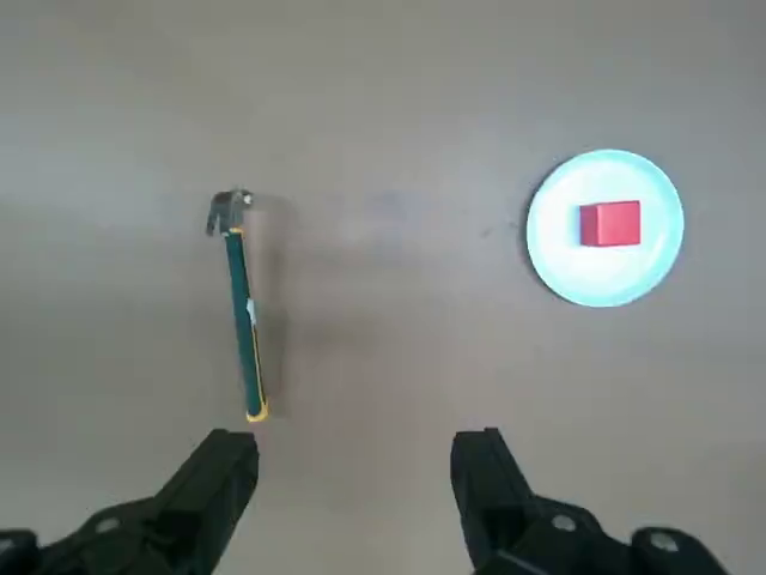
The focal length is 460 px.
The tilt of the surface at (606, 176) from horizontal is 4°.
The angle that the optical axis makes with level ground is 83°.
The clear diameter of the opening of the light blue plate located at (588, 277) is 17 cm.
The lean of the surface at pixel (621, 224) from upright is 88°.
